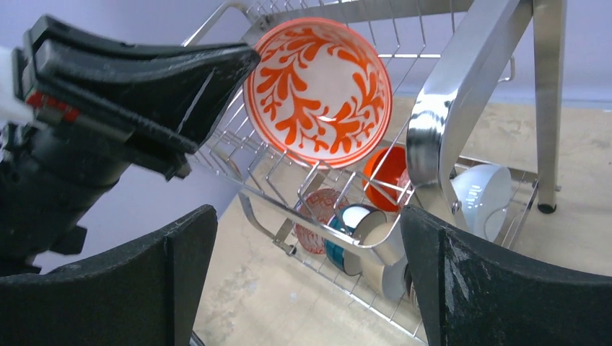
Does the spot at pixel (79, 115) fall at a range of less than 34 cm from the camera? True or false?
True
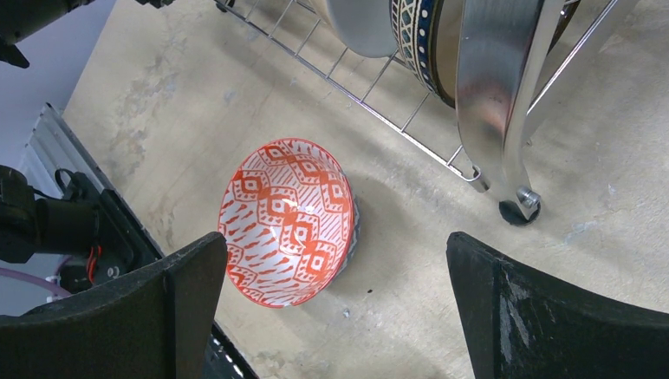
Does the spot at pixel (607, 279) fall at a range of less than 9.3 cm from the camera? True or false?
False
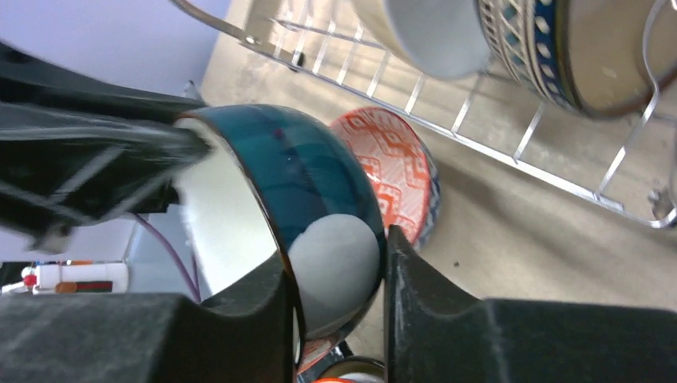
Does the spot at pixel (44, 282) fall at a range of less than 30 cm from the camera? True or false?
False
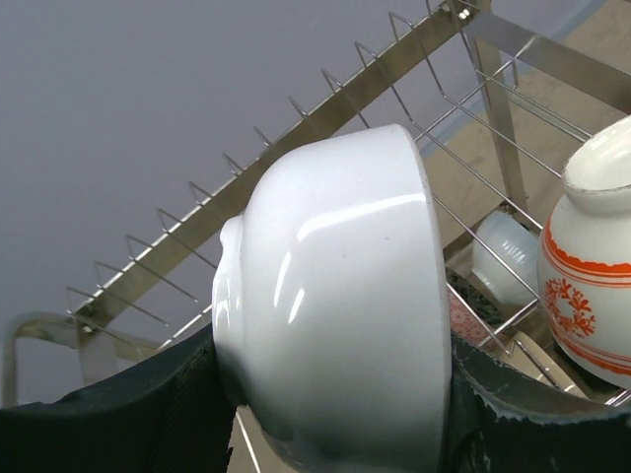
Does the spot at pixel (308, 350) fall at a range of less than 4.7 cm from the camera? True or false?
False
